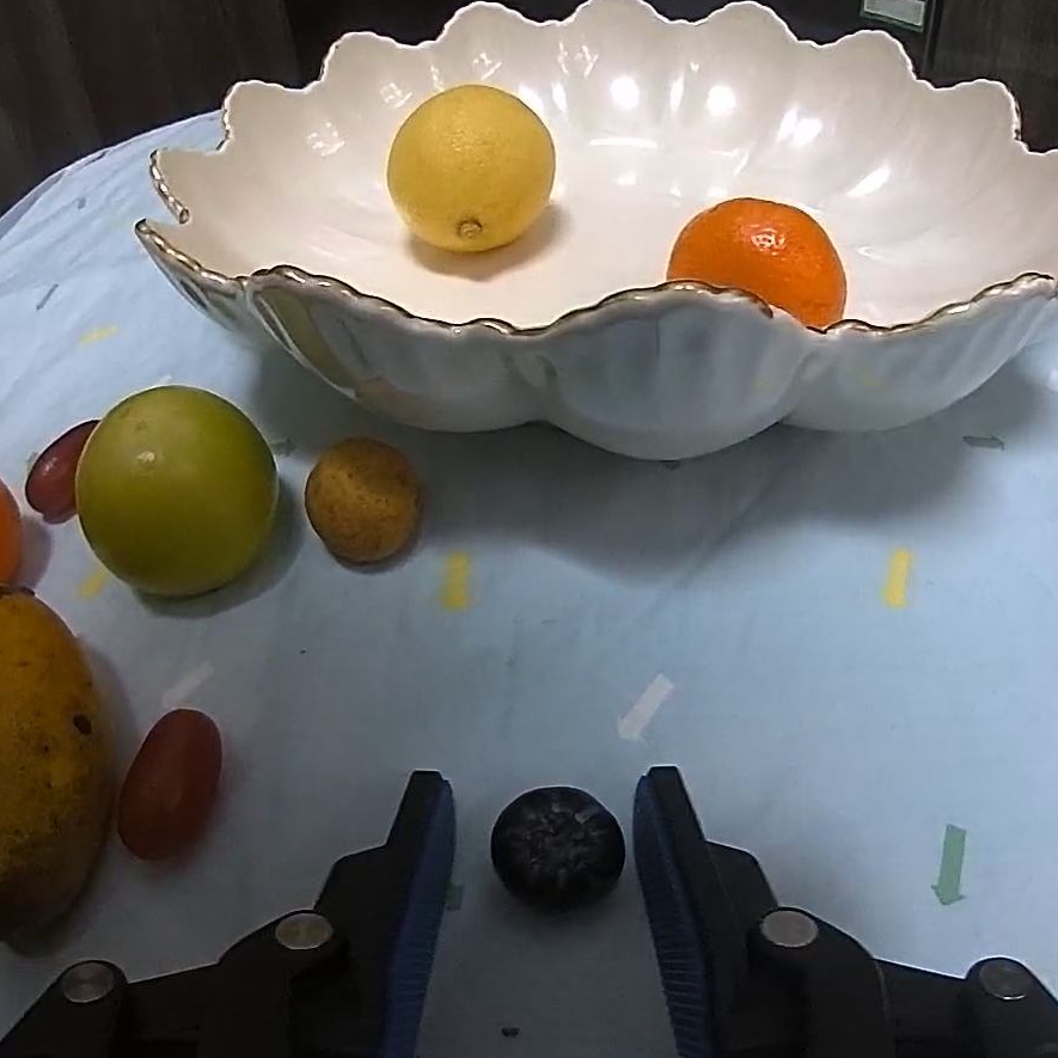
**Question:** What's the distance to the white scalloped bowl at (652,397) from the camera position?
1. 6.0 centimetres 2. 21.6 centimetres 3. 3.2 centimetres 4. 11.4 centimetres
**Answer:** 4. 11.4 centimetres

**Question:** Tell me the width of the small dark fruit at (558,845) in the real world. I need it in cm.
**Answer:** 2.2 centimetres.

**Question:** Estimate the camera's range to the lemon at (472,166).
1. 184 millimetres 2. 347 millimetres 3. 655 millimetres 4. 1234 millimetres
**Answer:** 1. 184 millimetres

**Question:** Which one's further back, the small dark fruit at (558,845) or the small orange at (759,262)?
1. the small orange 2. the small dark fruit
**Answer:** 1. the small orange

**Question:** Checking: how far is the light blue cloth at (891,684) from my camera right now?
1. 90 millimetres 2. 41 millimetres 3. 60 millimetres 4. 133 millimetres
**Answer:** 4. 133 millimetres

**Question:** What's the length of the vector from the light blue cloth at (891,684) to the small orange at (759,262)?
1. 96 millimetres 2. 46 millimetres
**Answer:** 1. 96 millimetres

